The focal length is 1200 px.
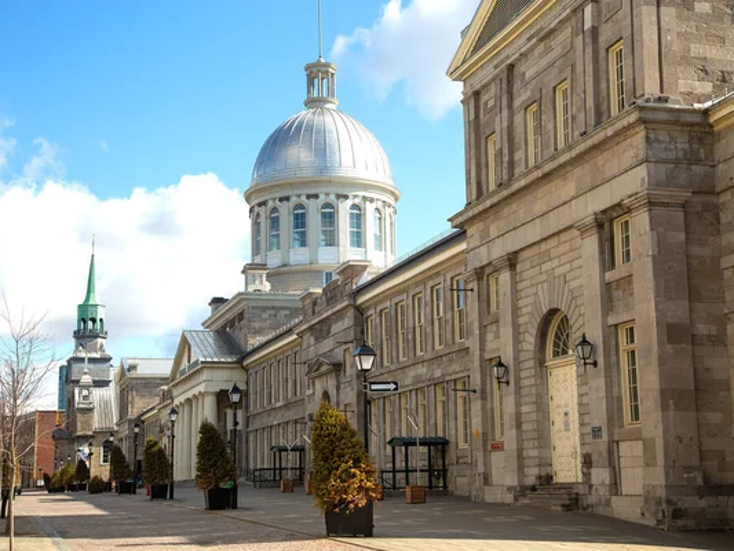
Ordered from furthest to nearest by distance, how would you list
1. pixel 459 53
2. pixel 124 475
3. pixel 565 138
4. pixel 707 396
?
pixel 124 475
pixel 459 53
pixel 565 138
pixel 707 396

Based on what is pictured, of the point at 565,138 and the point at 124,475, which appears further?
the point at 124,475

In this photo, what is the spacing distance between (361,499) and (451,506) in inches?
391

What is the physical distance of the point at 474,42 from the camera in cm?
3426

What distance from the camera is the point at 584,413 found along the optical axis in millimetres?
27551

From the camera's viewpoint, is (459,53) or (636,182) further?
(459,53)

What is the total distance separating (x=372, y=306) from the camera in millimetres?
50375

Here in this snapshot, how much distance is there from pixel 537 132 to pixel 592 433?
849 cm

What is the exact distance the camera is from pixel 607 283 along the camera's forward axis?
1042 inches

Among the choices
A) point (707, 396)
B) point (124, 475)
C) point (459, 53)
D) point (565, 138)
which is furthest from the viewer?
point (124, 475)

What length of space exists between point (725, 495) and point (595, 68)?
1007 centimetres

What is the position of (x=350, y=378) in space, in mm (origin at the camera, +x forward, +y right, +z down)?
(51383, -709, 4407)

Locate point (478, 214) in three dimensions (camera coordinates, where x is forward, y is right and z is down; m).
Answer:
(33.29, 3.11, -1.71)

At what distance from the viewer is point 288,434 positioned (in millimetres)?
66790

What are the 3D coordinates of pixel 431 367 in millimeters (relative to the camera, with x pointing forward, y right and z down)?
(43419, 2351, 3326)

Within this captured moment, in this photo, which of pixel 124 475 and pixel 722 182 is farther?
pixel 124 475

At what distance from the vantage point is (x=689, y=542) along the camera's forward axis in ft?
70.4

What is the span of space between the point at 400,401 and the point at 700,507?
24134 mm

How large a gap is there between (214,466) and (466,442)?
8806mm

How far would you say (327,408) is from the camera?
2427 centimetres

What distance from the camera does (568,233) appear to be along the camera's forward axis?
2852cm

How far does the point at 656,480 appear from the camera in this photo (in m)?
23.9

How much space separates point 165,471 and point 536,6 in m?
28.6
